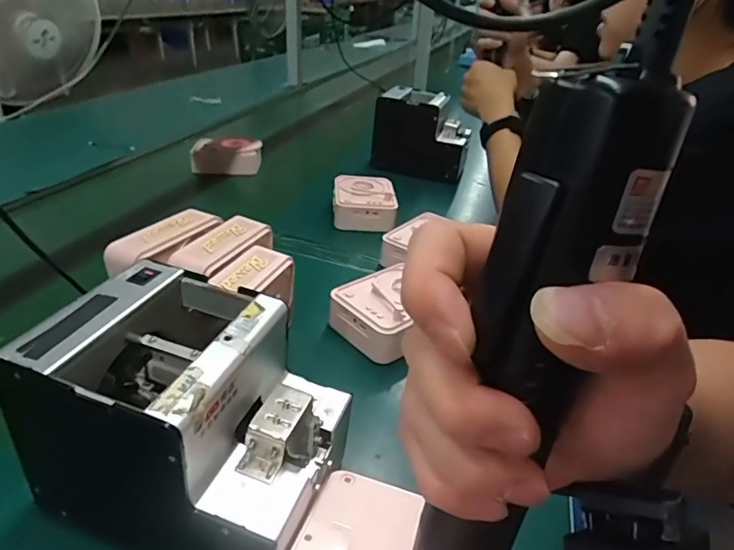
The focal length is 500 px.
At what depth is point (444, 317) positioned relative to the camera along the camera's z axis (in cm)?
14.1

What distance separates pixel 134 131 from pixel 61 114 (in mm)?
210

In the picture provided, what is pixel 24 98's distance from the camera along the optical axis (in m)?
1.35

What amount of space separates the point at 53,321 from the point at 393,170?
0.80m

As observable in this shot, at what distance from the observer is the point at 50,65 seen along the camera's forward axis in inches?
50.88

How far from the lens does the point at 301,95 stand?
170.8cm

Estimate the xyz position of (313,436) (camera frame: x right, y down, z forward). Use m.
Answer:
(-0.036, 0.108, 0.332)

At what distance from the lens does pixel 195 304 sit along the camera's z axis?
370mm

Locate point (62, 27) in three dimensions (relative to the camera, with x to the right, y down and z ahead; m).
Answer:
(-0.768, -0.625, 1.258)

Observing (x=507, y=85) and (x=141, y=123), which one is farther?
(x=141, y=123)

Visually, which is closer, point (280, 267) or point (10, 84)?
point (280, 267)

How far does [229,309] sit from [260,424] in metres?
0.09

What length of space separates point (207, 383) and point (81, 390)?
6.5 centimetres

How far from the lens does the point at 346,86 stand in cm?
149.6

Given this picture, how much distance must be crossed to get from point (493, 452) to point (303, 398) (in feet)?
0.68

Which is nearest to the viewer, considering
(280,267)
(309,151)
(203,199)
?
(280,267)

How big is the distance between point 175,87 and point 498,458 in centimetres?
169.7

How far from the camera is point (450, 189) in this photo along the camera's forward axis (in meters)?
0.96

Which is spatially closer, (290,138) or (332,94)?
(290,138)

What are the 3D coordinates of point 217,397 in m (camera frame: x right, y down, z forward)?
(-0.084, 0.069, 0.280)

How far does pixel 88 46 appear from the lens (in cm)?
136.4

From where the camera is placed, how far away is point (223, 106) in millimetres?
1623

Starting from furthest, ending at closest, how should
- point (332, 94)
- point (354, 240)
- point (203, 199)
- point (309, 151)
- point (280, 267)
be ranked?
point (332, 94) > point (309, 151) > point (203, 199) > point (354, 240) > point (280, 267)
